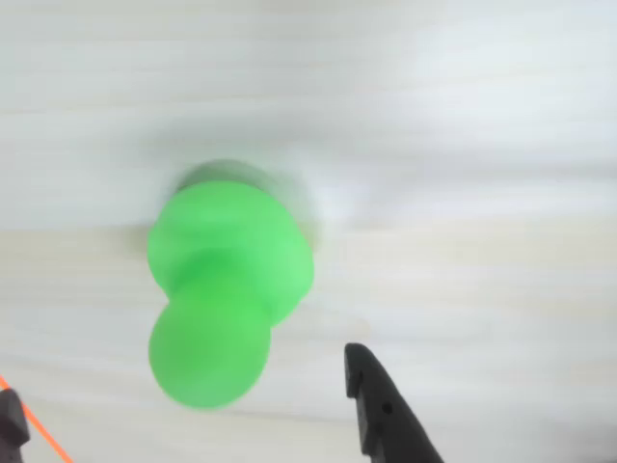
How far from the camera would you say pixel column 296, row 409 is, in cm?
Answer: 17.9 centimetres
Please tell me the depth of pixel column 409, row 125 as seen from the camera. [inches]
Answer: 4.8 inches
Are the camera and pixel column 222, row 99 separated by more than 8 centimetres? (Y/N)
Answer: Y
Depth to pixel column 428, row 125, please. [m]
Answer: 0.122 metres
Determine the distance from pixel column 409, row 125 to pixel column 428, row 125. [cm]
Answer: 0.7 centimetres
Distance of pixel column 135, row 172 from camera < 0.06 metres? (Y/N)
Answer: N
